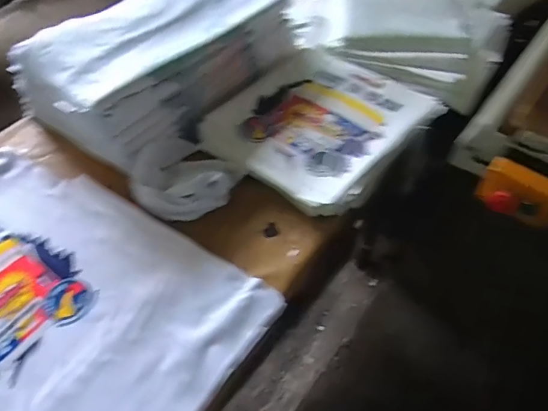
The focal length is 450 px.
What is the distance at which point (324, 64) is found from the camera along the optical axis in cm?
105.0

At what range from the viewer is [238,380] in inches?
52.89

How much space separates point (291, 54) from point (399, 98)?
0.266 meters

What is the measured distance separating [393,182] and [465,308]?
489 mm

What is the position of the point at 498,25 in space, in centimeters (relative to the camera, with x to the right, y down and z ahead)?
(58.8, -47.2, 117.1)

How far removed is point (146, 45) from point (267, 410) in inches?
40.81

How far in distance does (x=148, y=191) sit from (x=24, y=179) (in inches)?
10.51

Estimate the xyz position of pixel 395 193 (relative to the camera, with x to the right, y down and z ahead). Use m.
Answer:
(0.420, -0.043, 1.542)

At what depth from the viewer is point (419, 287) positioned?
140.0 cm

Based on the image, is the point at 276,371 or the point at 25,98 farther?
the point at 276,371

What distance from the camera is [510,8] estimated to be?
171.1 centimetres

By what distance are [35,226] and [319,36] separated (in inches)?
32.74

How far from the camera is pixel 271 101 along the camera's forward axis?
964mm

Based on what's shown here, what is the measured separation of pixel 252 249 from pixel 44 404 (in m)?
0.386

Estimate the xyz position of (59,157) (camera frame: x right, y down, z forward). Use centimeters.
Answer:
(-44.7, -10.0, 93.2)

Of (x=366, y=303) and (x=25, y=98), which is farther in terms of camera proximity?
(x=366, y=303)

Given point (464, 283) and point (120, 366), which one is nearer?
point (120, 366)

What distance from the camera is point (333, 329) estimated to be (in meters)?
1.441

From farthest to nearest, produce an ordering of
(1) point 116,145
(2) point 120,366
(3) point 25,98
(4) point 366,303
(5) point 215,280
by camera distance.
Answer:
(4) point 366,303
(3) point 25,98
(1) point 116,145
(5) point 215,280
(2) point 120,366

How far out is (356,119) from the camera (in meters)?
0.941

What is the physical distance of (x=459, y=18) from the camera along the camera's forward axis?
114.9cm

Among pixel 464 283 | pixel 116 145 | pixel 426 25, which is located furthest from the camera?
pixel 464 283

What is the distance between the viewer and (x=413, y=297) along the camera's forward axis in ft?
4.585
